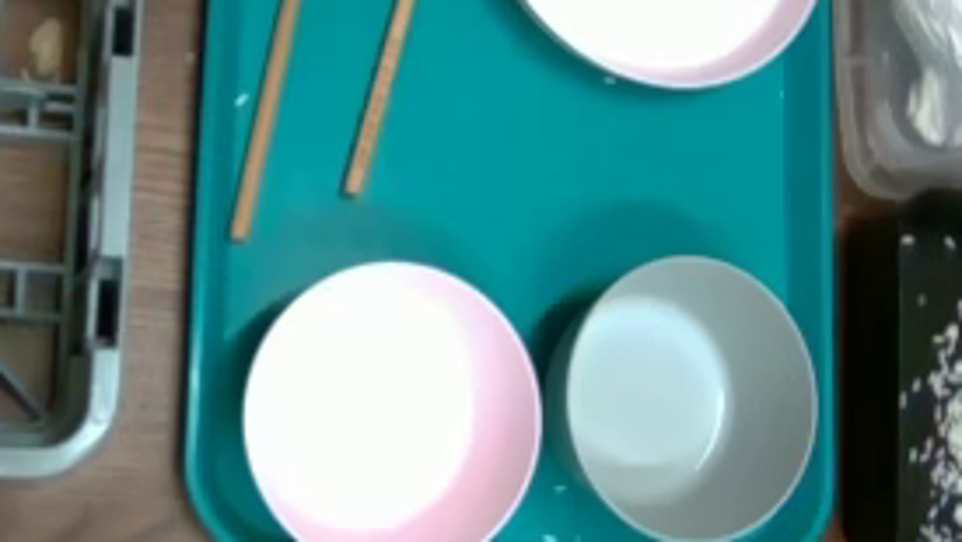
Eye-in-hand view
(1) Ignore everything else; how wide is the pink bowl near [393, 379]? Answer in inches. Format: JSON
Solution: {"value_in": 4.6}
(2) How far into the scene is the teal tray near [564, 173], counting from the camera? Answer in inches. Format: JSON
Solution: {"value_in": 20.5}
(3) Tell me how far into the scene the pink bowl near [393, 379] sits, measured from the camera. Answer in inches. Format: JSON
Solution: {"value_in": 18.2}
